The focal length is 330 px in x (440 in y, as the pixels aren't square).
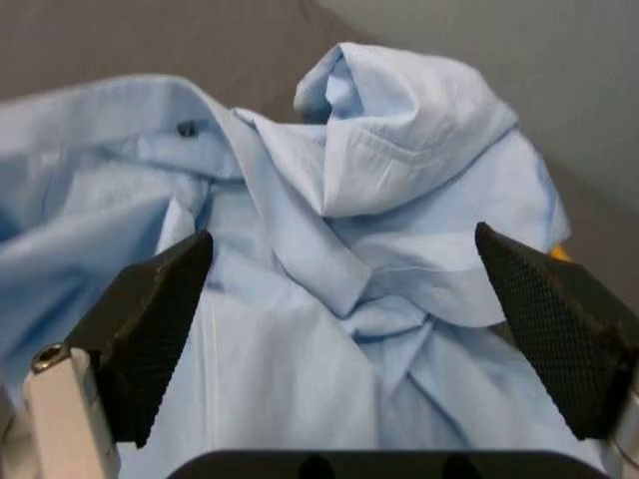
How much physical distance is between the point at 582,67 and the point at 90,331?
19.26 inches

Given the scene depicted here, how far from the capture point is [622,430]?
0.07 meters

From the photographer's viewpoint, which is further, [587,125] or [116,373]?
[587,125]

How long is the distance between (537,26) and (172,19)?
488 millimetres

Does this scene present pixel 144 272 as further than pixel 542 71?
No

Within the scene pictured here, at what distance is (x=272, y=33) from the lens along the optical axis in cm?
48.4

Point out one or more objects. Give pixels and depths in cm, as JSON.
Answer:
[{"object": "folded cloth", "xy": [379, 180], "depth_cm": 22.3}]

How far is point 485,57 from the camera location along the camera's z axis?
42.8 centimetres

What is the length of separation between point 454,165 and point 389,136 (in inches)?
2.54

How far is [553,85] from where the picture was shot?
391 mm

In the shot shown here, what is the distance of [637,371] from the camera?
0.07 m

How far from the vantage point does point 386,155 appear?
0.724 feet

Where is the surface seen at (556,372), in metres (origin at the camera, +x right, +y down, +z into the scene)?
(0.063, 0.026, 0.084)

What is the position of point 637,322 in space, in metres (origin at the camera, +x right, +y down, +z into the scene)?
(0.074, 0.014, 0.074)

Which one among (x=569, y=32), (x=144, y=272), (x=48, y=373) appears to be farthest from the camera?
(x=569, y=32)

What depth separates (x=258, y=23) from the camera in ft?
1.61

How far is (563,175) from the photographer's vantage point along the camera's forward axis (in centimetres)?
41.7

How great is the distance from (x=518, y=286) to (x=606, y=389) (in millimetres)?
31
